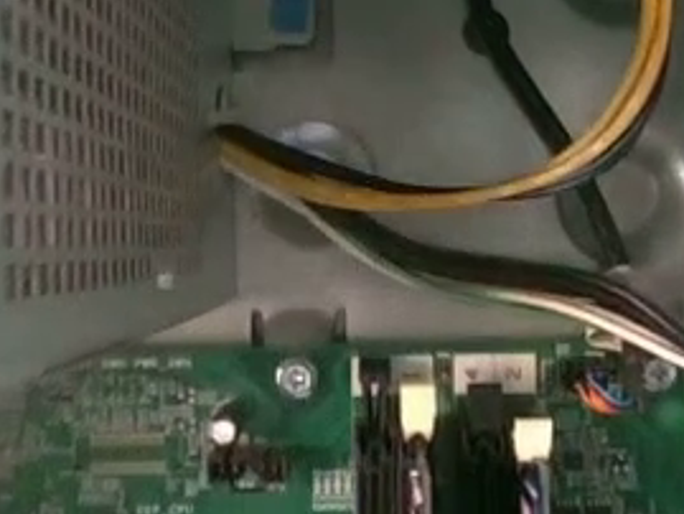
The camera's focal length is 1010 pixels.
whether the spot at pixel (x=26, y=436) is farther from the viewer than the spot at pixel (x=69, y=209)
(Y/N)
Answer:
Y
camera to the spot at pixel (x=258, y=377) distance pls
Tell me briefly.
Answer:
20.5 cm.
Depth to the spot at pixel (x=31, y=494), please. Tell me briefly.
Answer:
Its depth is about 20.7 cm.
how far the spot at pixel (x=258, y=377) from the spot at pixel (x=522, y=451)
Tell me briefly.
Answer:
Best guess: 5.6 cm.
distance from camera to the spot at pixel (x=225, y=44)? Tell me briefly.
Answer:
20.3 cm.
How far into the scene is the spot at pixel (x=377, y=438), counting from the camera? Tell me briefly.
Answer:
Depth: 20.0 cm.
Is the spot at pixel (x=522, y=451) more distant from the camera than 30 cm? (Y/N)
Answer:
N
